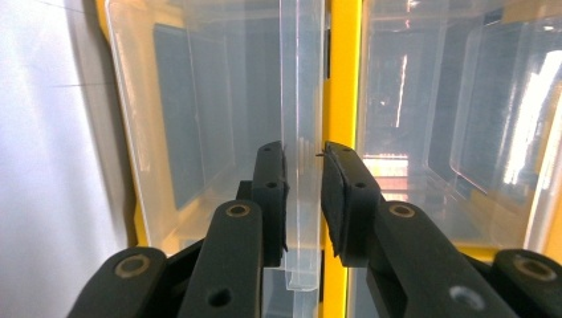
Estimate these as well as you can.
[INFO] sensor-to-surface at (96, 139) distance: 13.7 centimeters.
[INFO] the surface at (90, 273) camera distance: 13.5 centimeters.
[INFO] the surface at (309, 154) to the surface at (90, 273) straight line: 12.1 centimeters.
[INFO] the surface at (85, 183) z distance from camera: 13.2 centimeters.
[INFO] distance from camera to the surface at (346, 53): 11.8 centimeters.
[INFO] distance from camera to the surface at (309, 154): 9.5 centimeters.
[INFO] distance between the surface at (53, 248) and the surface at (85, 183): 2.9 centimeters.
[INFO] camera-nearest of the surface at (306, 93) and the surface at (53, 248): The surface at (306, 93).
